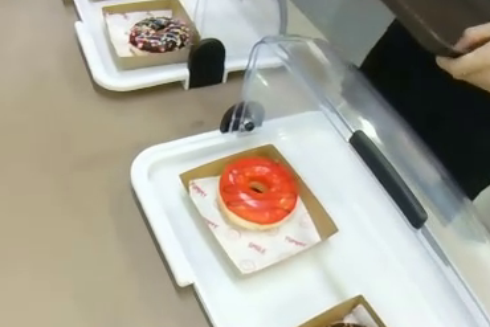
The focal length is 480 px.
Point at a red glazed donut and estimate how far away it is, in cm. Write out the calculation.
Pixel: (257, 197)
Edge pixels: (219, 193), (297, 193)
Apparent span = 297 - 219 = 78 px
Physical span ≈ 8.8 cm
Depth = focal length × physical span / apparent span = 480 × 8.8 / 78 = 54.2 cm
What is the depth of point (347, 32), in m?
2.448
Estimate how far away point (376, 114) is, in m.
0.412
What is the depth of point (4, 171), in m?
0.533
